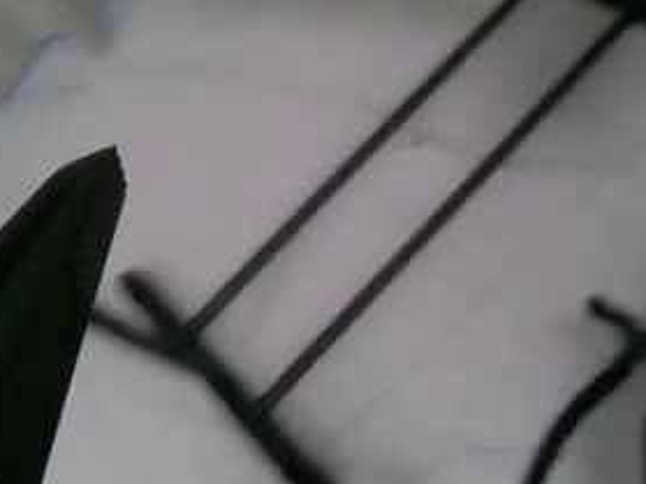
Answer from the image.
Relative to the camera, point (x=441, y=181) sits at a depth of 93.9 cm.
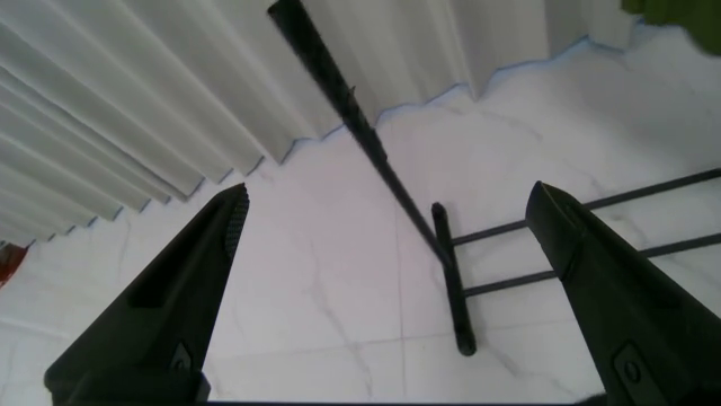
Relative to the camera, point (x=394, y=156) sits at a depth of 122.7 cm.
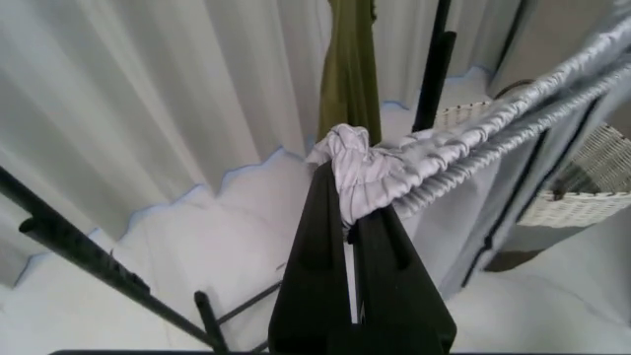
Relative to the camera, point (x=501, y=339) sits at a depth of 92.0 cm.
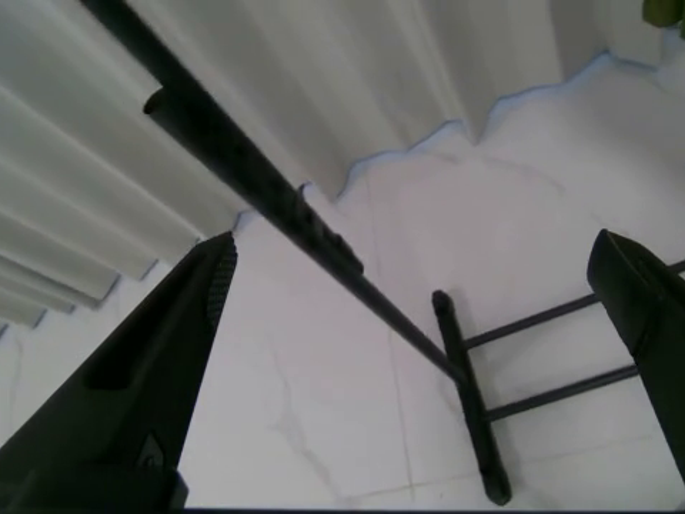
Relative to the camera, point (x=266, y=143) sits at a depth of 113.4 cm.
